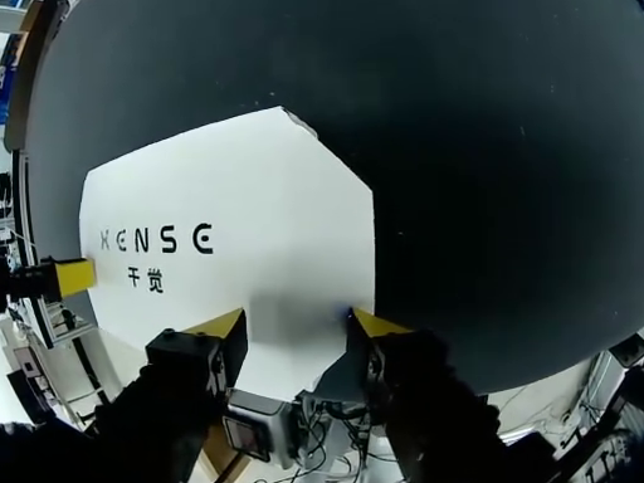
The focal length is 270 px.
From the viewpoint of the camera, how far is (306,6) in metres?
0.125

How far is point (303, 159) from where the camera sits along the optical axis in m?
0.110

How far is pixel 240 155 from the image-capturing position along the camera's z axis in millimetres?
117

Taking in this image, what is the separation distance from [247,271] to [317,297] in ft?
0.118

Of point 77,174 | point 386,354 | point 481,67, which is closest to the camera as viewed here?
point 386,354

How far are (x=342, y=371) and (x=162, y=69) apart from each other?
0.924ft

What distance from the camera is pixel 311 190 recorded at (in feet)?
0.367

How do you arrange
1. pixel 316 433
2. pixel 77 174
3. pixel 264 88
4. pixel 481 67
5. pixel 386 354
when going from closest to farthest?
pixel 386 354 → pixel 481 67 → pixel 264 88 → pixel 77 174 → pixel 316 433

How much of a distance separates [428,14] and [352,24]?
0.162ft

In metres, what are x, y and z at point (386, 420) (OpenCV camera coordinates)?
(0.021, 0.056, 0.067)

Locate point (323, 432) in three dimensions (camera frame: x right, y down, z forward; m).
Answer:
(0.026, 0.768, 0.866)

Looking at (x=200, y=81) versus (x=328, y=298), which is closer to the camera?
(x=328, y=298)

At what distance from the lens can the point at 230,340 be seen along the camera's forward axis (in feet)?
0.291

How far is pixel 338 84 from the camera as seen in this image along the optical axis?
0.435ft

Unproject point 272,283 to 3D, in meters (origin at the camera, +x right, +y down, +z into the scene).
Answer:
(-0.023, 0.020, 0.121)

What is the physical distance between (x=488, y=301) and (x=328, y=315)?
96mm

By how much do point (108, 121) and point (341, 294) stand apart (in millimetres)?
291

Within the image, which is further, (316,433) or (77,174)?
(316,433)

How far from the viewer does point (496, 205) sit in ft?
0.399

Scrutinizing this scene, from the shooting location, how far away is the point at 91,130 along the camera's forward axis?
20.8cm

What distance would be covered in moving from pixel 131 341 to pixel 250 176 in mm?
176

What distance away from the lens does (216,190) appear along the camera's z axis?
12.2 centimetres

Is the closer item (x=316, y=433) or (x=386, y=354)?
(x=386, y=354)
